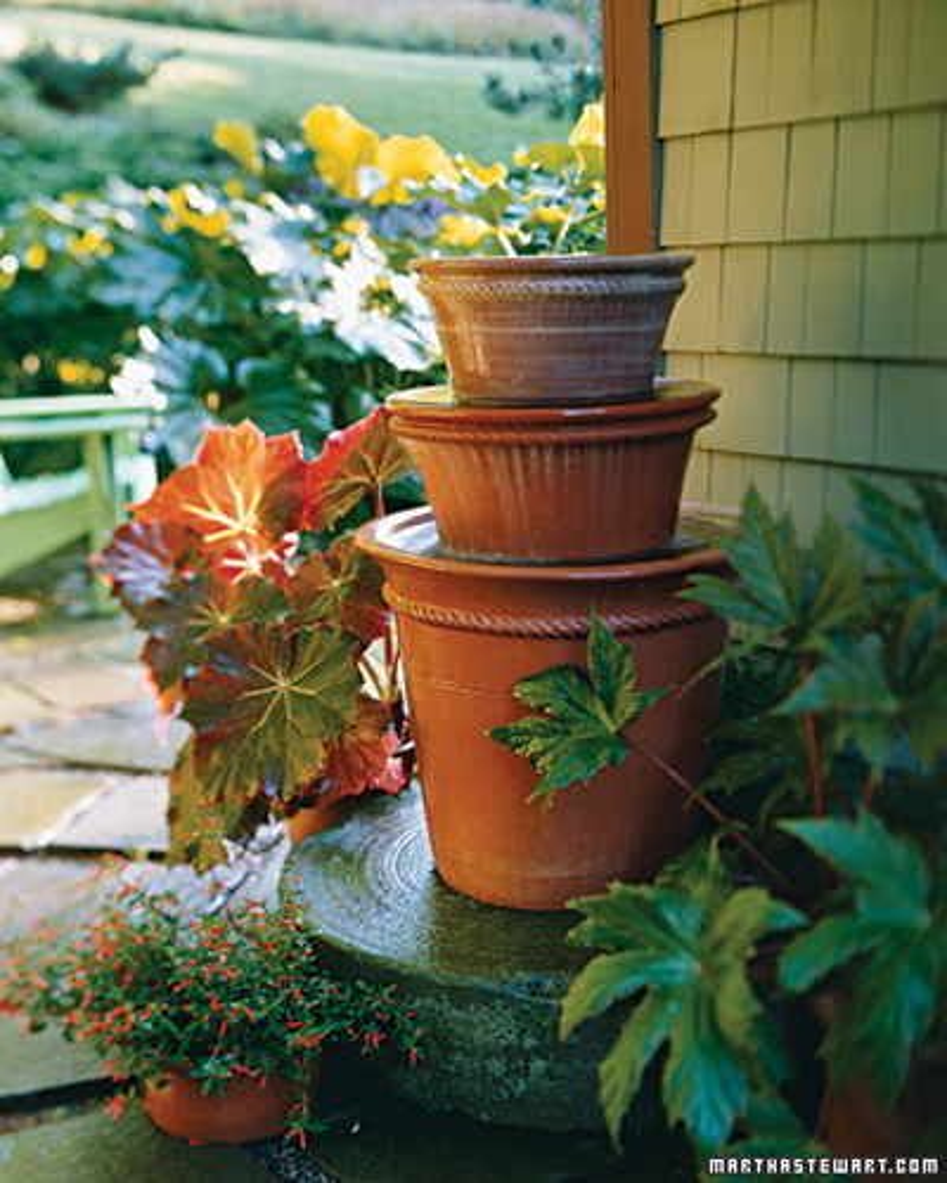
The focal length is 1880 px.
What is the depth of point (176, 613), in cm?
226.2
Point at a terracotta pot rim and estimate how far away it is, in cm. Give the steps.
Position in the image: (422, 554)
Edge pixels: (356, 540), (720, 564)
Size in pixels = √((720 − 356)² + (564 − 540)²) = 365 px
Real size ≈ 39.8 cm
Distance from the camera = focal length × real size ÷ size in pixels = 1880 × 39.8 ÷ 365 = 205.0 cm
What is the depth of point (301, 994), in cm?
199.6
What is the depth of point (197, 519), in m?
2.38
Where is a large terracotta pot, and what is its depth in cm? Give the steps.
Position in the image: (477, 699)
Edge pixels: (424, 509), (600, 888)
Size in pixels = √((600 − 424)² + (888 − 509)²) = 418 px
Real size ≈ 44.2 cm
Distance from the camera = focal length × real size ÷ size in pixels = 1880 × 44.2 ÷ 418 = 198.8 cm
